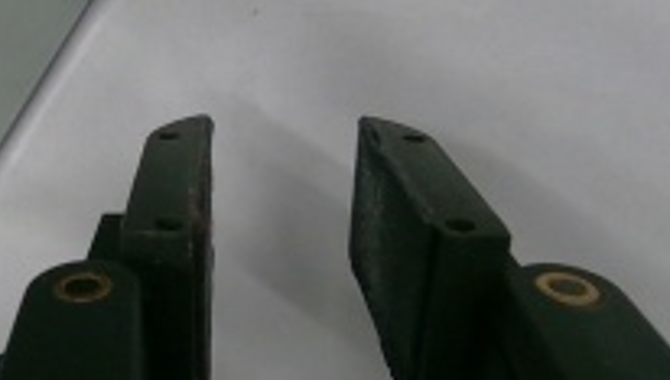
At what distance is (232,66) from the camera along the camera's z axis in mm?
126

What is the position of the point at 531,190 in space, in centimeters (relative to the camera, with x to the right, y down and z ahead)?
(3.3, 0.0, 13.0)

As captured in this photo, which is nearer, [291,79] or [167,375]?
[167,375]

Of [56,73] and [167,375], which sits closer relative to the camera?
[167,375]

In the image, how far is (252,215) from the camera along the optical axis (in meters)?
0.12

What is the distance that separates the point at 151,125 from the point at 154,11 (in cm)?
2.1

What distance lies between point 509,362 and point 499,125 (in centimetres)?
6.5

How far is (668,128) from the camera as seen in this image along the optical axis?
0.13 metres

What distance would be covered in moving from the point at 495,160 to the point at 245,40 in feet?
0.16

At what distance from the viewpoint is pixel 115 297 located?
2.61 inches

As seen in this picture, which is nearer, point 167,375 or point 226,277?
point 167,375

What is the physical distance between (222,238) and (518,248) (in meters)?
0.05

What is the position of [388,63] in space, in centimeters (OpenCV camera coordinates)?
(0.9, -2.3, 12.9)

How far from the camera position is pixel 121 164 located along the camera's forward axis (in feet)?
0.40

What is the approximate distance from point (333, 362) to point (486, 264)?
0.06 meters

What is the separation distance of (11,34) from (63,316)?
0.08 metres

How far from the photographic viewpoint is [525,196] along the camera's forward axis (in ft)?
0.43

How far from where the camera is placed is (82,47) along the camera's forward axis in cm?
12.3

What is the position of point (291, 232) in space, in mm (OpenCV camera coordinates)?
(-8, 7, 125)

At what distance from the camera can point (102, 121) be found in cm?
12.3

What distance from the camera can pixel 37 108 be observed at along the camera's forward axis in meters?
0.12
